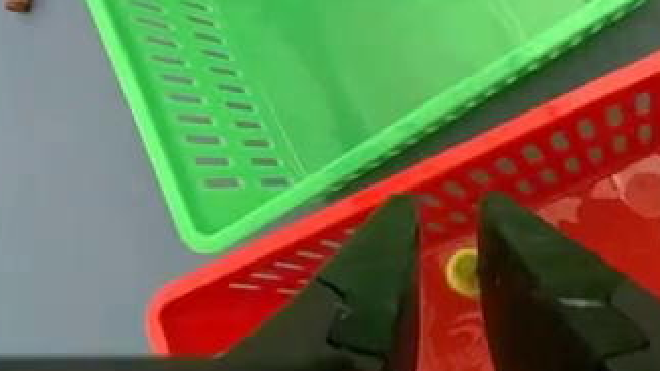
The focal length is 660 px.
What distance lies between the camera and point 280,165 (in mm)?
218

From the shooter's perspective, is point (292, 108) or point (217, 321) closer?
point (217, 321)

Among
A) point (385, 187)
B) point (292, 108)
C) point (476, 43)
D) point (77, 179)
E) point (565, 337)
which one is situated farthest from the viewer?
point (77, 179)

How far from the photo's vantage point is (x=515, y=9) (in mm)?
194

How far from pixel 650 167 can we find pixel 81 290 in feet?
0.65

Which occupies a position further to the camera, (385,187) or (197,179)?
(197,179)

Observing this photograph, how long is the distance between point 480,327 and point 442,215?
4.1 centimetres

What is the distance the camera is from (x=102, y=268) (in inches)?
9.86

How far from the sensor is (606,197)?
181mm

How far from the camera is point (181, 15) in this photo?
217mm

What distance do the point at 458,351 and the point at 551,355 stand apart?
12.6cm

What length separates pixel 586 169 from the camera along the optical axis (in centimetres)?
17.3

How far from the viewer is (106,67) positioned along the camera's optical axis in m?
0.26

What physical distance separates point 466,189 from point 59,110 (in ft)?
0.58

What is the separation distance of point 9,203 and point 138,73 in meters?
0.12

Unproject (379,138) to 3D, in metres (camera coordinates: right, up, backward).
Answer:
(0.012, 0.011, -0.152)

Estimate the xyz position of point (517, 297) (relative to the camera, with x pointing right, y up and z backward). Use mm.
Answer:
(24, -14, -84)

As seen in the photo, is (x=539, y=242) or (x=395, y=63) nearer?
(x=539, y=242)

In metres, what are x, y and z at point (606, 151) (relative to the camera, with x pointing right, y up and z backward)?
(0.071, 0.009, -0.164)

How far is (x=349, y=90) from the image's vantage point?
215 millimetres

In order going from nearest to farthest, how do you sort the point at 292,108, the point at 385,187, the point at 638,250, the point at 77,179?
1. the point at 385,187
2. the point at 638,250
3. the point at 292,108
4. the point at 77,179

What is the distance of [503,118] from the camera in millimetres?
196

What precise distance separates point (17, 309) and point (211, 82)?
0.12 meters
